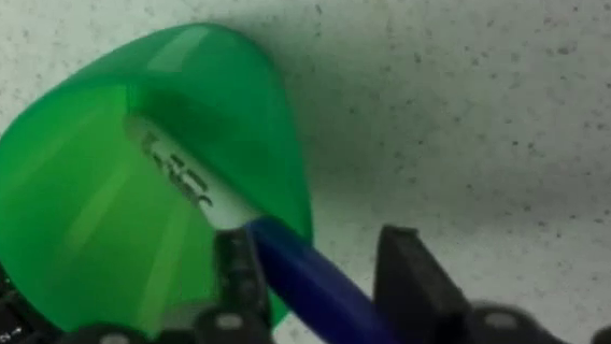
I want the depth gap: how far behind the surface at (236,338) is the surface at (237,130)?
about 3.1in

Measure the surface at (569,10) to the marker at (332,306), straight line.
about 4.6in

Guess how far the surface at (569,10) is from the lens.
about 9.0in

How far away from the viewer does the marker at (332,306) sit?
about 6.4in

